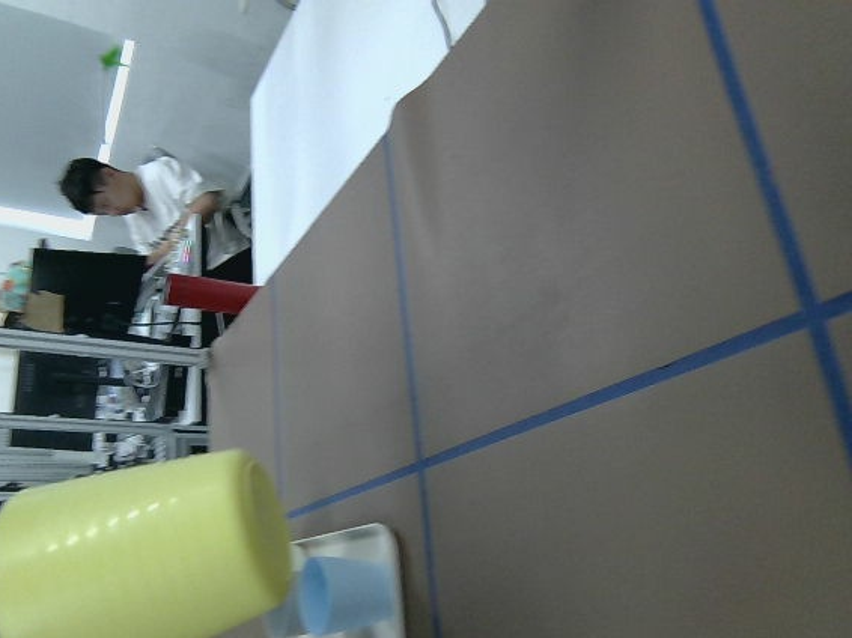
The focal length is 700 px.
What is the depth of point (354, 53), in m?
1.189
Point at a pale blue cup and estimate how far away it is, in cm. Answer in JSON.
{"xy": [345, 593], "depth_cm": 66.0}
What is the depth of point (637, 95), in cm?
48.0
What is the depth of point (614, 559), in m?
0.462
